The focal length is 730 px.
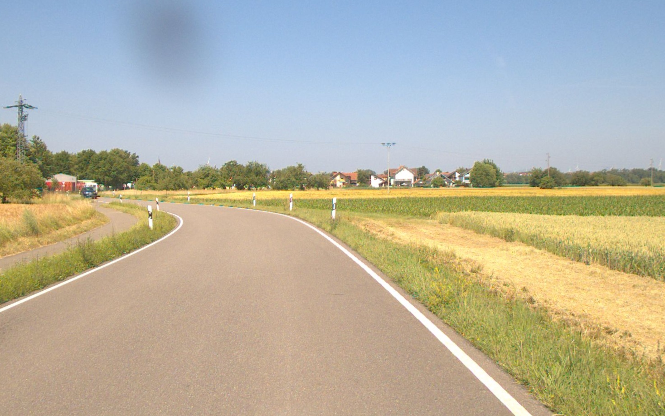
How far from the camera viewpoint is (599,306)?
12.4m

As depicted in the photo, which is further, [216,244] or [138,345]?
[216,244]

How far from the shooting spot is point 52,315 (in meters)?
9.33

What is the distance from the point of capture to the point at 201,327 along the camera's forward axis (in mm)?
8012

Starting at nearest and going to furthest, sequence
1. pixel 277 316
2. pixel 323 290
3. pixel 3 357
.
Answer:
1. pixel 3 357
2. pixel 277 316
3. pixel 323 290

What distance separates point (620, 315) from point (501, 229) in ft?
63.1

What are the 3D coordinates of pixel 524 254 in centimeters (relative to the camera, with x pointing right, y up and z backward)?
(595, -137, -2305)

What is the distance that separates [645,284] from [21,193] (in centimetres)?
7048

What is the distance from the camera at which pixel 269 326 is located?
807cm

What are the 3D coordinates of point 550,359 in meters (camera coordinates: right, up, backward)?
(1.76, -1.16, -6.03)

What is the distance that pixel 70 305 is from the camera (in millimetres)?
10158

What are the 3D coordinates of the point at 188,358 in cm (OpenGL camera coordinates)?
(-130, -129, -661)

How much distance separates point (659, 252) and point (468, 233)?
47.4 feet

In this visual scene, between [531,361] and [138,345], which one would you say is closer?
[531,361]

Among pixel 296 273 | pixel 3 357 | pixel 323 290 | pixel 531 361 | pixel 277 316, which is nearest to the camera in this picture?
pixel 531 361

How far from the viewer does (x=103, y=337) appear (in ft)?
25.5

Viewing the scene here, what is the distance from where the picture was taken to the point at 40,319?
29.6 ft

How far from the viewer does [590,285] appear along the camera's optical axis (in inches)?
606

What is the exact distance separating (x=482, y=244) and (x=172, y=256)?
14.1 metres

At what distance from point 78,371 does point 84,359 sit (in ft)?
1.21

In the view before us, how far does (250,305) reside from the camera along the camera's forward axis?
945cm

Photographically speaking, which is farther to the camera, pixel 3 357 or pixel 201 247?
pixel 201 247

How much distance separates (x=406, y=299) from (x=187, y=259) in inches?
311
